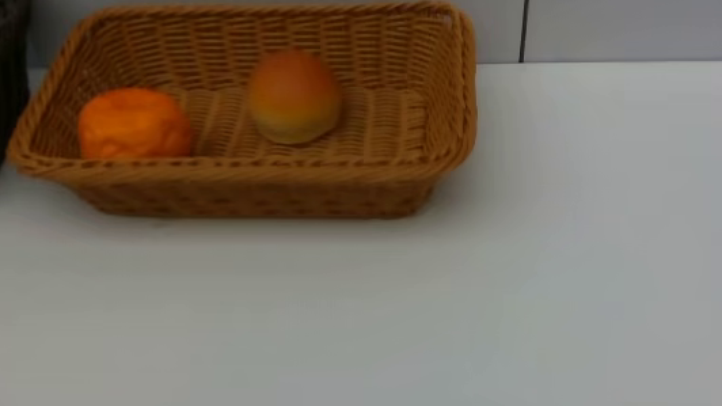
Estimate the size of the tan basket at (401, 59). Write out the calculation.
Real size ≈ 28.9 cm
Opposite edges: (23, 115), (475, 108)
Size in pixels = sqrt((475 - 23)^2 + (115 - 108)^2) = 452 px
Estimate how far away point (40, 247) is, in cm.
54.7
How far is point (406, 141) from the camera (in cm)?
58.1
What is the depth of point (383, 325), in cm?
48.2
